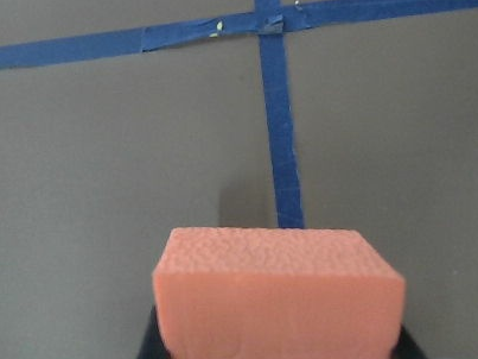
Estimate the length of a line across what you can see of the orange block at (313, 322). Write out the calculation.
Real span ≈ 5.3 cm
Endpoints: (159, 322), (400, 322)
Span in the image = 400 - 159 = 241 px
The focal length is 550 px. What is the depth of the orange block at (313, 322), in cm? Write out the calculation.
Depth = focal length · real span / span in the image = 550 · 5.3 / 241 = 12.1 cm
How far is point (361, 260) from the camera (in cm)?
12.9
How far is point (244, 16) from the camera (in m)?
0.208
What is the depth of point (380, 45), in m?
0.204
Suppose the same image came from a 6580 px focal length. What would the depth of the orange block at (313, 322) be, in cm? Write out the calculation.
Depth = focal length · real span / span in the image = 6580 · 5.3 / 241 = 144.7 cm
